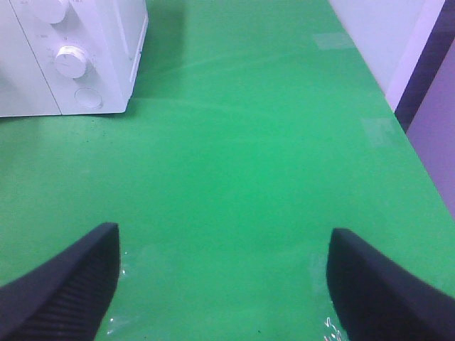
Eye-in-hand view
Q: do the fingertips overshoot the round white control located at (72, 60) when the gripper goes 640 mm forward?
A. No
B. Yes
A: B
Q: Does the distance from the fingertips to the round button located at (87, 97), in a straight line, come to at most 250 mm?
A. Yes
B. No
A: B
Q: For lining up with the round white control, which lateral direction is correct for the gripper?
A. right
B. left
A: B
